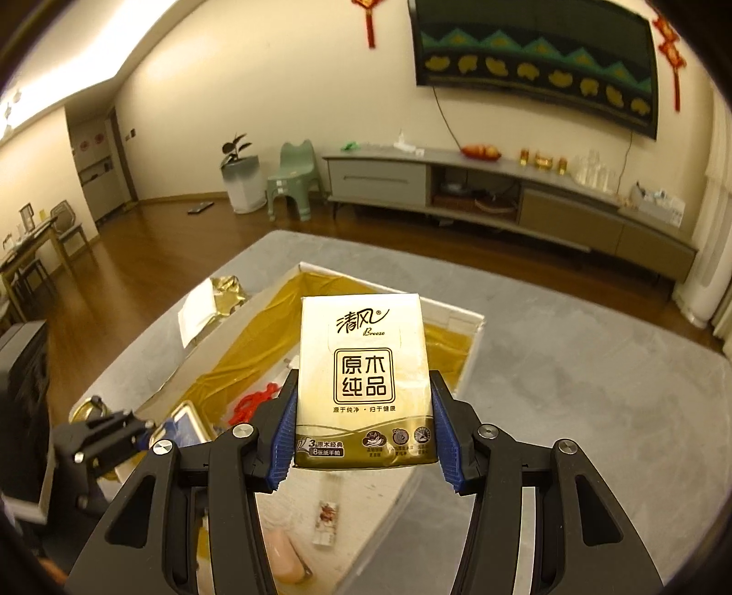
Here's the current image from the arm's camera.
depth separation the tissue pack at (364, 380) to the spot at (581, 179) (cm) = 93.2
depth at the spot at (454, 238) (cm) = 149.4
viewer distance to the spot at (239, 330) (cm) = 28.3
front-most of the spot at (323, 287), the spot at (413, 428) = spot at (413, 428)
